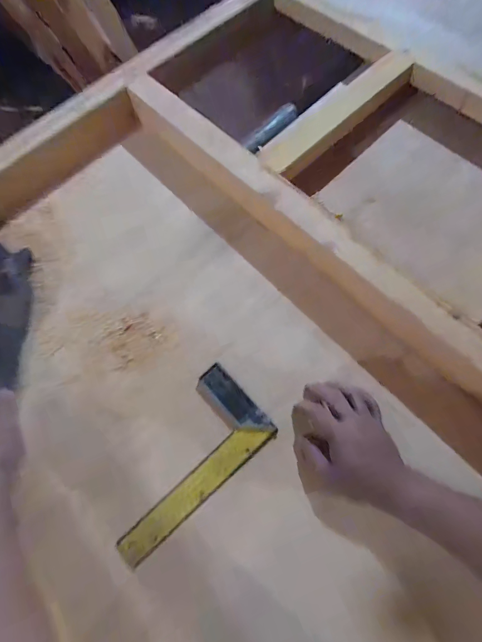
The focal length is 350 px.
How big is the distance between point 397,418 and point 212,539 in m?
0.291

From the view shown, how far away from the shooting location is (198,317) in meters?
0.546

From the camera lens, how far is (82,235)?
617 mm

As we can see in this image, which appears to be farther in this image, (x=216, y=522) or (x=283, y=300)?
(x=283, y=300)

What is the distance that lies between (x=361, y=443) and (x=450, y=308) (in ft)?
0.663

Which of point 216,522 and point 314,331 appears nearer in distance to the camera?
point 216,522

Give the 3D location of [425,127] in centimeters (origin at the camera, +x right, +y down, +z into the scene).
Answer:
(32.3, -34.0, 61.6)

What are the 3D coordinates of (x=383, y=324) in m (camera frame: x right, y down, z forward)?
(0.203, 0.005, 0.502)

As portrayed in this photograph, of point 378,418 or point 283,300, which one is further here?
point 283,300

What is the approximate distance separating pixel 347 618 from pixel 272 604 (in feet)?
0.276

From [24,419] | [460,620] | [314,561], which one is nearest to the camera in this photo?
[460,620]

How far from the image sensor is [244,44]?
738mm

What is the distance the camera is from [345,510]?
42.1 centimetres

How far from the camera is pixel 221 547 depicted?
0.439 metres

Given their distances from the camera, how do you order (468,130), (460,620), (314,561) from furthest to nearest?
(468,130)
(314,561)
(460,620)

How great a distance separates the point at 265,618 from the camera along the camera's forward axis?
0.408 m

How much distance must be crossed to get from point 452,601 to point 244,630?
0.227 metres

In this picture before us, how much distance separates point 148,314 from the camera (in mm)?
550

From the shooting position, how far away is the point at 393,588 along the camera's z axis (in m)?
0.380

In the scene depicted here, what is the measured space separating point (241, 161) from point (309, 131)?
143mm

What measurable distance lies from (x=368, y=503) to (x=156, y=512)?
270mm

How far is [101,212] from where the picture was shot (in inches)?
24.83

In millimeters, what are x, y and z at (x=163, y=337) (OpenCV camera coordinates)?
(-118, 25, 540)
